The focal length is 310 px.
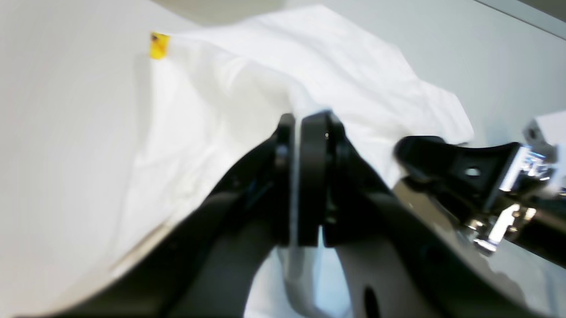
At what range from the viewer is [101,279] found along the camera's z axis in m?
0.225

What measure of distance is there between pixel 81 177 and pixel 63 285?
76 mm

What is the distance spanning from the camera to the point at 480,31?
0.455 m

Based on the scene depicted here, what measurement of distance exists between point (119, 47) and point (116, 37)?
12 millimetres

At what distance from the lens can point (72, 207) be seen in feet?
0.783

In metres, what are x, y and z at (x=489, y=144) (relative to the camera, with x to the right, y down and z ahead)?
(0.257, -0.018, 0.364)

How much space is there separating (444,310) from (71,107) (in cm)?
30.1

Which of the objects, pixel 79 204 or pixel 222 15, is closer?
pixel 79 204

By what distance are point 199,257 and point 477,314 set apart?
4.9 cm

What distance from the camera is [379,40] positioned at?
0.383 meters

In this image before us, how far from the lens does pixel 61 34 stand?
0.289 m

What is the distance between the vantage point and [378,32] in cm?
39.3

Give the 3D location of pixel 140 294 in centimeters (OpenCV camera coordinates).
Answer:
(-2.4, 2.3, 5.5)

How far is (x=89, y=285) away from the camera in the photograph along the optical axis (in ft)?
0.729

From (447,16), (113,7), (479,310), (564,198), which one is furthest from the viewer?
(447,16)

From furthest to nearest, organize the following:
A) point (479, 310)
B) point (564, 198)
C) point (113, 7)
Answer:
point (113, 7) → point (564, 198) → point (479, 310)

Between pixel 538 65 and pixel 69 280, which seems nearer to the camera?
pixel 69 280

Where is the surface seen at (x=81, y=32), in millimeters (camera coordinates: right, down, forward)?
(-182, -115, 294)

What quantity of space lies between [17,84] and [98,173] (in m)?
0.100

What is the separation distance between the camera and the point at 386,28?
1.320 feet

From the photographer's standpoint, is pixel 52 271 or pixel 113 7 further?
pixel 113 7

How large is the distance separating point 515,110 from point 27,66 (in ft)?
1.802

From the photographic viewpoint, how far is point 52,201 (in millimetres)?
238
